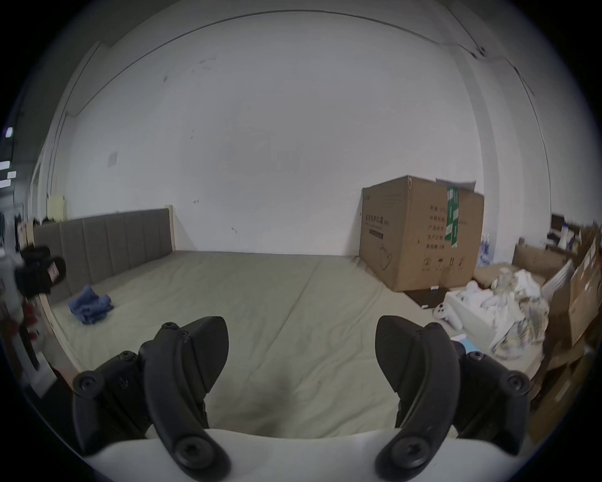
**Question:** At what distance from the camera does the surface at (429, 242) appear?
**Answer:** ~641 mm

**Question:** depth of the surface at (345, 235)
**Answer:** ~1277 mm

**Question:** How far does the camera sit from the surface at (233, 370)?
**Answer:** ~302 mm

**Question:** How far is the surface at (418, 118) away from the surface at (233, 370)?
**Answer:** ~1907 mm

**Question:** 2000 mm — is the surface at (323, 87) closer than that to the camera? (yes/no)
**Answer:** yes

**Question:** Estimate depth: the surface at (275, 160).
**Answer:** ~1184 mm

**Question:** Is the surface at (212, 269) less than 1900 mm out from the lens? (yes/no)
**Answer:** yes

